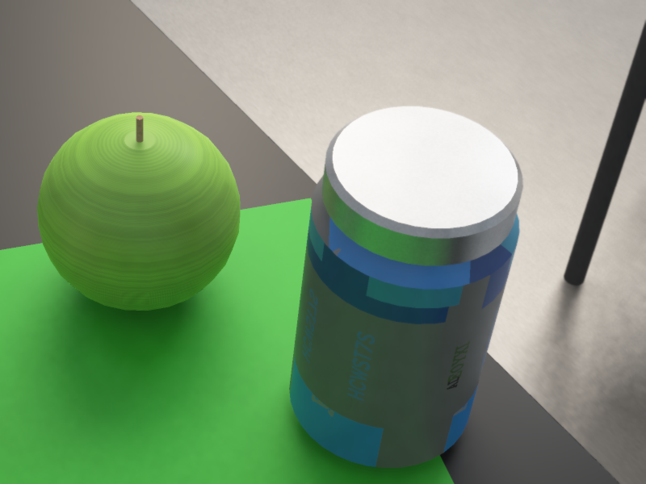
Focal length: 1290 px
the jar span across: 6.2 centimeters
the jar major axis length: 12.2 centimeters
